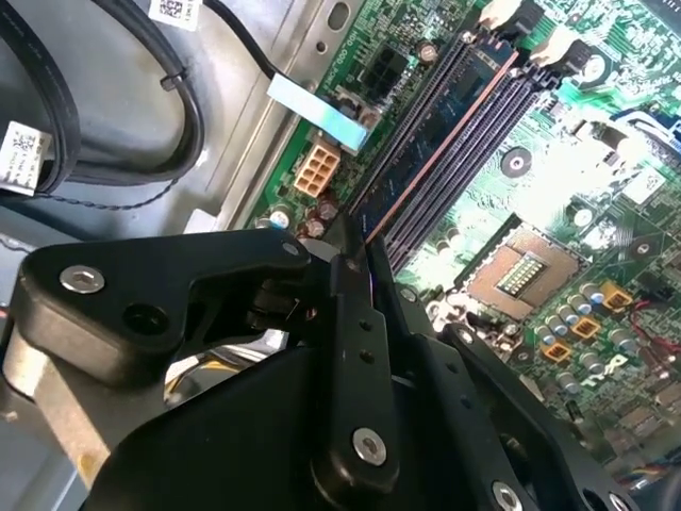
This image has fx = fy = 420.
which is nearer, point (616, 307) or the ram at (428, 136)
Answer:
ram at (428, 136)
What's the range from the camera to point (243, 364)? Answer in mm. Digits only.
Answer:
221
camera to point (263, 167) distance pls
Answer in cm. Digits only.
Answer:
17.5
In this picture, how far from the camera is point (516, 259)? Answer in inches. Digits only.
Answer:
7.3
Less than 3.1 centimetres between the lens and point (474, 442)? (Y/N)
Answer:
N
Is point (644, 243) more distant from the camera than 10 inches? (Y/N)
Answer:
N
